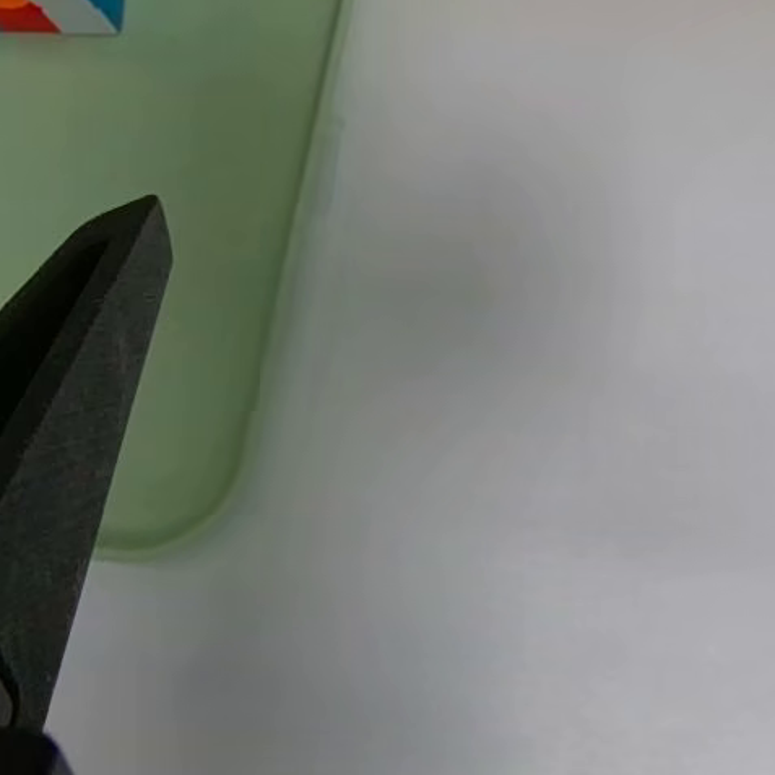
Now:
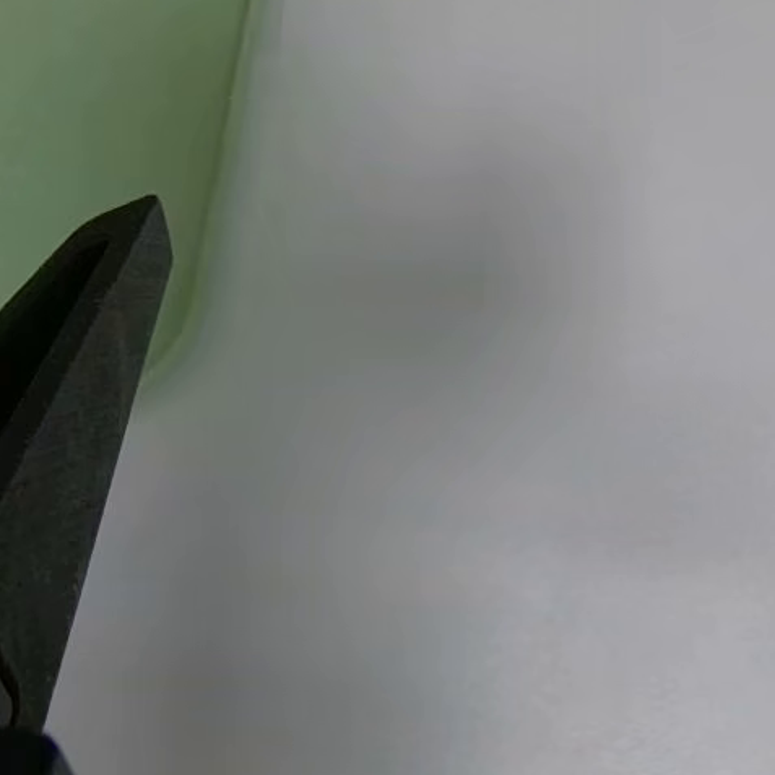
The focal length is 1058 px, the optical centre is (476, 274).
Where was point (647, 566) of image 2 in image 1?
[679, 726]
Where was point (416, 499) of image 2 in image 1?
[455, 653]
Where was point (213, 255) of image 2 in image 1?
[264, 407]
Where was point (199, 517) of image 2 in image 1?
[245, 665]
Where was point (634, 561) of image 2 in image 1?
[666, 720]
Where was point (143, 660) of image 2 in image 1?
out of view
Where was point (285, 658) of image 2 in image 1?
out of view
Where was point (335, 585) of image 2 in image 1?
[375, 736]
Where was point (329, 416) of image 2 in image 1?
[372, 568]
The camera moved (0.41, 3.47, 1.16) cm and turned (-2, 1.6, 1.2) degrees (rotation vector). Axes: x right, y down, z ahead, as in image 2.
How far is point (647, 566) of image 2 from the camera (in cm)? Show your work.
Same point in image 1: (679, 726)
Lens distortion: small
With the camera's turn undone = (679, 726) rotated by (2, -1.6, -1.2) degrees = (655, 677)
Disparity in y = 677 - 566 = 111 px
Pixels from centre = 677 - 274 = 403 px
Depth = (focal length · move down - pixels from centre · move ahead) / disparity = (1058 · 3.47 - 403 · 1.16) / 111 = (3671.26 - 467.48) / 111 = 3203.78 / 111 = 28.9 cm
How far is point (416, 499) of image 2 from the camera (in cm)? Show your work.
Same point in image 1: (455, 653)
Lens distortion: small
With the camera's turn undone = (455, 653) rotated by (2, -1.6, -1.2) degrees = (433, 613)
Disparity in y = 613 - 499 = 114 px
Pixels from centre = 613 - 274 = 339 px
Depth = (focal length · move down - pixels from centre · move ahead) / disparity = (1058 · 3.47 - 339 · 1.16) / 114 = (3671.26 - 393.24) / 114 = 3278.02 / 114 = 28.8 cm
